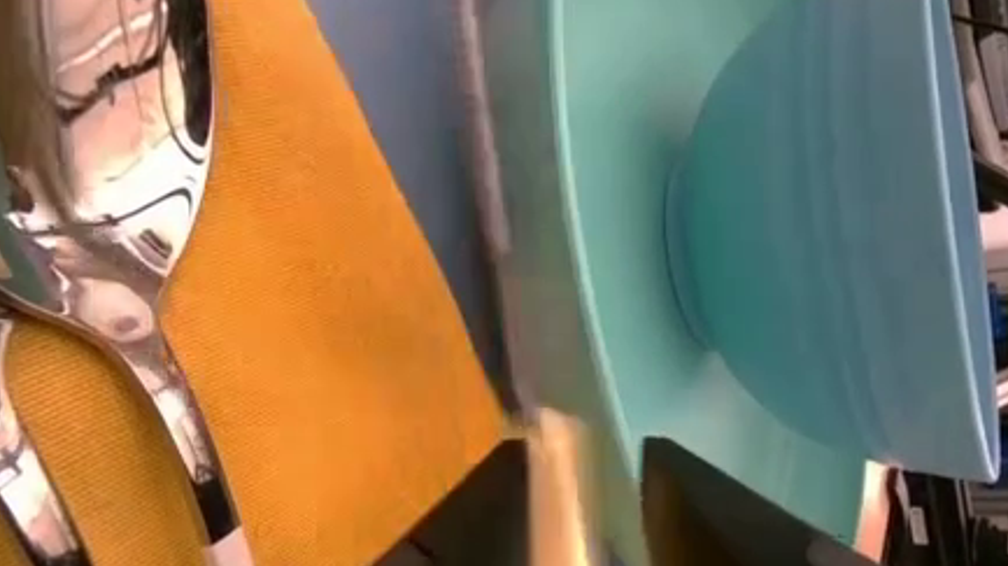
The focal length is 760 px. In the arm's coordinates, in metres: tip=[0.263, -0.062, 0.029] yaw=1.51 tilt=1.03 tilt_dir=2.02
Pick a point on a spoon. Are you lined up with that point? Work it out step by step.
Spoon: pixel (54, 82)
Where the gripper would land if lowered vertically: (405, 453)
Gap right in the image ~ -0.059 m
Gap up in the image ~ 0.046 m
Image right, in the arm's axes = (cos(yaw), sin(yaw)) = (cos(1.51), sin(1.51)) = (0.061, 0.998)
Image up, in the arm's axes = (-sin(yaw), cos(yaw)) = (-0.998, 0.061)
Move = gap right * image right + gap up * image up = -0.059 * (0.061, 0.998) + 0.046 * (-0.998, 0.061) = (-0.050, -0.056) m
Target = tip + move = (0.263, -0.062) + (-0.050, -0.056) = (0.213, -0.118) m
Distance to move = sqrt((-0.050)**2 + (-0.056)**2) = 0.075 m
Lined up (within 0.02 m)? 0.075 >= 0.02, so no
